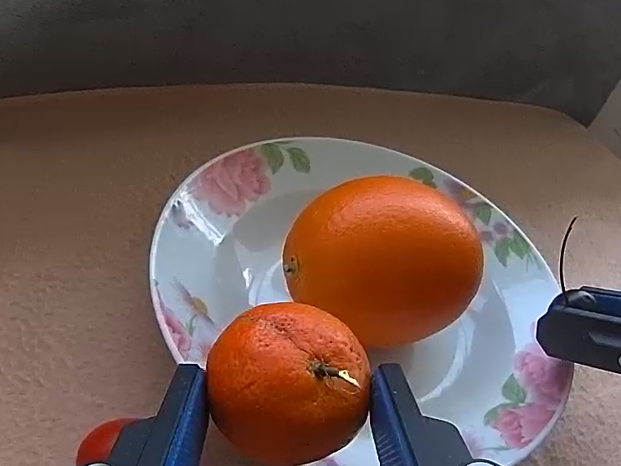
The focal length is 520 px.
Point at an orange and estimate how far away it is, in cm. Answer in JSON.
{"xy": [288, 371], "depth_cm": 10.5}
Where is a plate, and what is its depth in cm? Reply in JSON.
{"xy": [483, 375], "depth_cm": 19.7}
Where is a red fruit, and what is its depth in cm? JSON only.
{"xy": [97, 435], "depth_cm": 13.8}
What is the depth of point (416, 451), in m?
0.083
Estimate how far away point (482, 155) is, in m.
0.335
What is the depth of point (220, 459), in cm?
16.2
